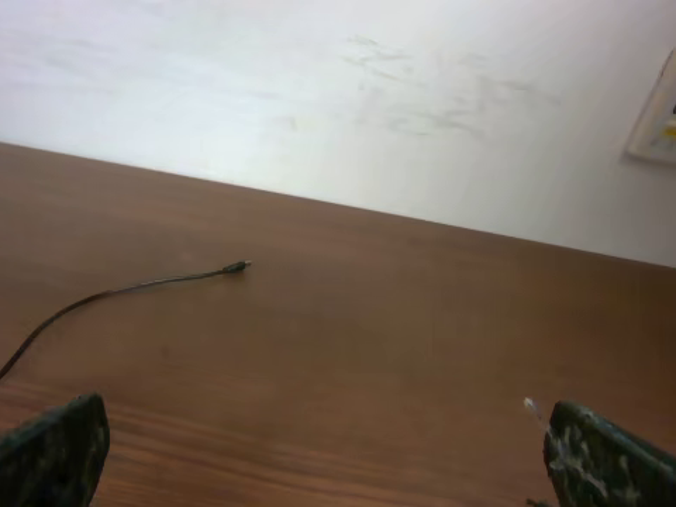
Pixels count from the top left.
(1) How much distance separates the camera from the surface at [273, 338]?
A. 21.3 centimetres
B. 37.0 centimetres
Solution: B. 37.0 centimetres
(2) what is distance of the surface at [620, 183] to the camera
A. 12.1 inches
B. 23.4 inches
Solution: B. 23.4 inches
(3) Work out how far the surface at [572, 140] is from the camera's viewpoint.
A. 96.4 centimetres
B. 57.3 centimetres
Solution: B. 57.3 centimetres
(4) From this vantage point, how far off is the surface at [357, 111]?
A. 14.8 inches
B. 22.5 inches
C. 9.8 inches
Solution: B. 22.5 inches
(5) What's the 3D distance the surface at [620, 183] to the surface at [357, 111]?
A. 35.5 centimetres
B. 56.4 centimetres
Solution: A. 35.5 centimetres
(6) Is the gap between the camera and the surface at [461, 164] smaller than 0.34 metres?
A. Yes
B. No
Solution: B. No
